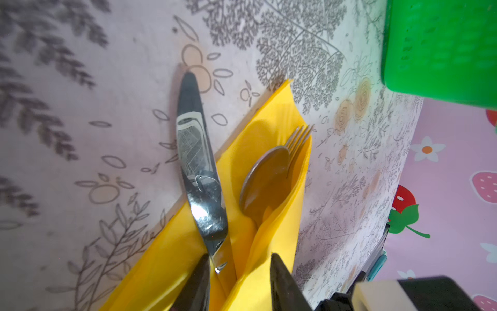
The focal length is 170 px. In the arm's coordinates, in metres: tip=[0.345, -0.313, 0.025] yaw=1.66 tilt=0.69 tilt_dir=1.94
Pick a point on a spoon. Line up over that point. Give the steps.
Spoon: at (266, 180)
Going straight down, the gripper lands at: (232, 256)
Offset right in the picture ~ 0.025 m
Offset up in the picture ~ 0.037 m
Picture right, in the arm's axes = (cos(yaw), sin(yaw)) = (cos(1.66), sin(1.66)) = (-0.089, 0.996)
Picture up, in the arm's axes = (-sin(yaw), cos(yaw)) = (-0.996, -0.089)
Move = offset right * picture right + offset up * picture up = 0.025 * (-0.089, 0.996) + 0.037 * (-0.996, -0.089) = (-0.039, 0.022) m
New position = tip + move = (0.345, -0.313) + (-0.039, 0.022) = (0.306, -0.291) m
Length of the move = sqrt((-0.039)**2 + 0.022**2) = 0.045 m
Lined up before the move (within 0.02 m)? 0.045 >= 0.02, so no
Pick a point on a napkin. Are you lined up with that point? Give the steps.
Napkin: at (166, 263)
Going straight down, the gripper lands at: (232, 256)
Offset right in the picture ~ -0.033 m
Offset up in the picture ~ 0.013 m, after correcting for the viewing angle (in raw pixels, the point is below the landing spot)
Picture right, in the arm's axes = (cos(yaw), sin(yaw)) = (cos(1.66), sin(1.66)) = (-0.089, 0.996)
Picture up, in the arm's axes = (-sin(yaw), cos(yaw)) = (-0.996, -0.089)
Move = offset right * picture right + offset up * picture up = -0.033 * (-0.089, 0.996) + 0.013 * (-0.996, -0.089) = (-0.010, -0.034) m
New position = tip + move = (0.345, -0.313) + (-0.010, -0.034) = (0.335, -0.347) m
Length of the move = sqrt((-0.010)**2 + (-0.034)**2) = 0.035 m
Lined up (within 0.02 m)? 0.035 >= 0.02, so no
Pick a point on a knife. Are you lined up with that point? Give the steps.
Knife: at (196, 161)
Going straight down, the gripper lands at: (232, 256)
Offset right in the picture ~ -0.016 m
Offset up in the picture ~ 0.054 m
Picture right, in the arm's axes = (cos(yaw), sin(yaw)) = (cos(1.66), sin(1.66)) = (-0.089, 0.996)
Picture up, in the arm's axes = (-sin(yaw), cos(yaw)) = (-0.996, -0.089)
Move = offset right * picture right + offset up * picture up = -0.016 * (-0.089, 0.996) + 0.054 * (-0.996, -0.089) = (-0.052, -0.021) m
New position = tip + move = (0.345, -0.313) + (-0.052, -0.021) = (0.293, -0.334) m
Length of the move = sqrt((-0.052)**2 + (-0.021)**2) = 0.056 m
Lined up (within 0.02 m)? 0.056 >= 0.02, so no
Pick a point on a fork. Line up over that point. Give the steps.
Fork: at (298, 137)
Going straight down, the gripper lands at: (232, 256)
Offset right in the picture ~ 0.055 m
Offset up in the picture ~ 0.057 m
Picture right, in the arm's axes = (cos(yaw), sin(yaw)) = (cos(1.66), sin(1.66)) = (-0.089, 0.996)
Picture up, in the arm's axes = (-sin(yaw), cos(yaw)) = (-0.996, -0.089)
Move = offset right * picture right + offset up * picture up = 0.055 * (-0.089, 0.996) + 0.057 * (-0.996, -0.089) = (-0.062, 0.050) m
New position = tip + move = (0.345, -0.313) + (-0.062, 0.050) = (0.283, -0.263) m
Length of the move = sqrt((-0.062)**2 + 0.050**2) = 0.080 m
Lined up before the move (within 0.02 m)? 0.080 >= 0.02, so no
